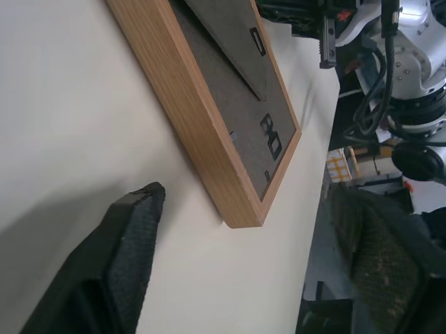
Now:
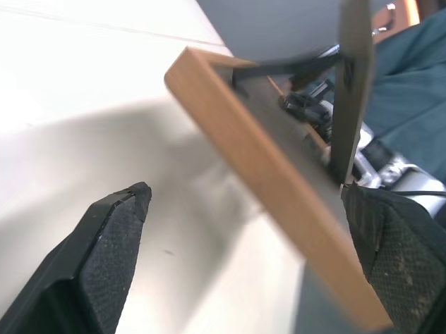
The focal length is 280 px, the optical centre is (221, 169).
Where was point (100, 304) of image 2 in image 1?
on the gripper
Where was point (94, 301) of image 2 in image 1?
on the gripper
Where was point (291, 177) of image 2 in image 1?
moved
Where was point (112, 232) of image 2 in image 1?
on the gripper
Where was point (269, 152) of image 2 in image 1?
moved
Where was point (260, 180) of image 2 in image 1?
moved
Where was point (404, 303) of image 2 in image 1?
on the gripper
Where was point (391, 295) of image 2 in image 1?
on the gripper
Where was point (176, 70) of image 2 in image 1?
moved
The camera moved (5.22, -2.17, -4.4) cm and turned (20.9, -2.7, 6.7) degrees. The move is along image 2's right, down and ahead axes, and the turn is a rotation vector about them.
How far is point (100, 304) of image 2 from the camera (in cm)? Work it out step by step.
In image 1: it moves with the camera, so can't triangulate
Depth ~ 6.4 cm
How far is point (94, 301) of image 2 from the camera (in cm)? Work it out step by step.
In image 1: it moves with the camera, so can't triangulate
Depth ~ 6.1 cm
